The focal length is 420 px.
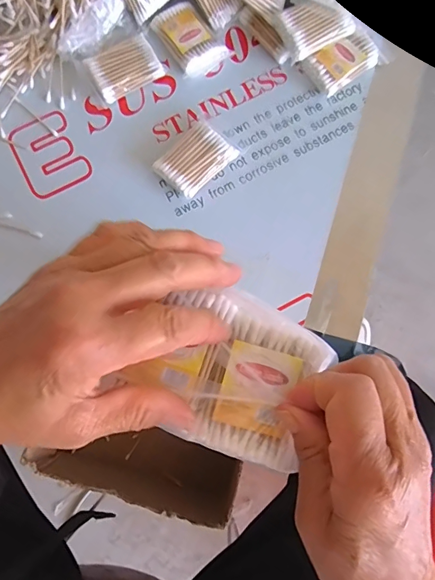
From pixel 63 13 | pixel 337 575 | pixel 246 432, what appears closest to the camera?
pixel 337 575

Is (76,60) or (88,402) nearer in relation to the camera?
(88,402)

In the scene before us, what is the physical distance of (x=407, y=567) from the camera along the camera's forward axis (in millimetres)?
182

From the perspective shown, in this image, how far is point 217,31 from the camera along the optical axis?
1.579 feet

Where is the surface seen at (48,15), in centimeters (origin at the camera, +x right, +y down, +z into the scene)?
(-18.6, -30.3, 46.4)

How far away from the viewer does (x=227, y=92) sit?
18.79 inches

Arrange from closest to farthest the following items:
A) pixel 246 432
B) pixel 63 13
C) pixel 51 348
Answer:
pixel 51 348 → pixel 246 432 → pixel 63 13

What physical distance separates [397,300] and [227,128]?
58.0 centimetres

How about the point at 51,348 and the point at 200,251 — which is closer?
the point at 51,348

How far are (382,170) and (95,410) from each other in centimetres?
39.5

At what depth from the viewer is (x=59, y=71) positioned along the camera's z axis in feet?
1.551

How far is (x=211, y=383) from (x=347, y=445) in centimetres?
7.7

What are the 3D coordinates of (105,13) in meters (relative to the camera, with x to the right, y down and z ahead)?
(-0.124, -0.304, 0.462)

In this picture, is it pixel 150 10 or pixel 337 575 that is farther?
pixel 150 10

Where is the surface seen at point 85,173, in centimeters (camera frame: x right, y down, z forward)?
(-14.5, -12.8, 46.2)

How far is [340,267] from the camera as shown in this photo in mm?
444

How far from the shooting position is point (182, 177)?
44.3 cm

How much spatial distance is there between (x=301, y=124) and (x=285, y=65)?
74mm

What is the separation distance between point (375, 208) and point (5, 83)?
43.3 centimetres

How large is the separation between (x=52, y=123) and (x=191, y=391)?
15.34 inches

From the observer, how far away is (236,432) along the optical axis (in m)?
0.221

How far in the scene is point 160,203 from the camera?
18.04 inches

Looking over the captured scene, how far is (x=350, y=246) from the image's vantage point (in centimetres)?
44.6
